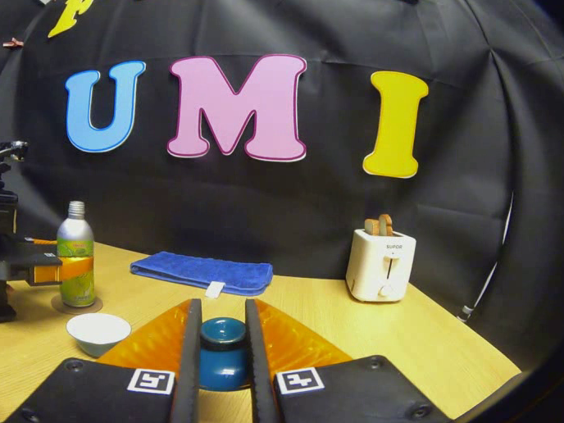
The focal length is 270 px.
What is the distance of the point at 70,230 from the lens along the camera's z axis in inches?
12.28

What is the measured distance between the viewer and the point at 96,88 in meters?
0.637

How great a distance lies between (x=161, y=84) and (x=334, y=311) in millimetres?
810

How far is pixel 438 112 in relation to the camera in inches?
21.22

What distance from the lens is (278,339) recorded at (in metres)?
0.104

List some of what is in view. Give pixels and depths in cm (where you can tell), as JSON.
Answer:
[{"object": "folded blue cloth", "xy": [202, 272], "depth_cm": 63.7}, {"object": "white toaster", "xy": [381, 264], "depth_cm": 50.5}, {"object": "wooden table", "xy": [434, 354]}, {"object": "uncovered white teacup", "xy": [97, 332], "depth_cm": 22.7}]

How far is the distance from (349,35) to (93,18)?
3.381 feet

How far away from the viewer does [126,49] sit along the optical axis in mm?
615

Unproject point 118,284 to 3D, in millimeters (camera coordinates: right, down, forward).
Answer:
(-364, 203, 503)

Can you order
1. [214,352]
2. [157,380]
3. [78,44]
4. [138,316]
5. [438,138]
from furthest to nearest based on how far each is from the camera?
[78,44]
[438,138]
[138,316]
[214,352]
[157,380]

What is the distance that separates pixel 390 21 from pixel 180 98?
26.71 inches

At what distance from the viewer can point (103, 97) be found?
64.4 centimetres

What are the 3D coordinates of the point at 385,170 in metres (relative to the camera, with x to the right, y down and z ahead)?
(0.261, -0.107, 0.611)

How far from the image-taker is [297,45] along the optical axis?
576 millimetres

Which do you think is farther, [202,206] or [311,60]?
[202,206]

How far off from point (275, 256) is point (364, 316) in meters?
0.332

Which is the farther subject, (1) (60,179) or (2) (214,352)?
(1) (60,179)

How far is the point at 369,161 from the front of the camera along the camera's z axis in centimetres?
61.3
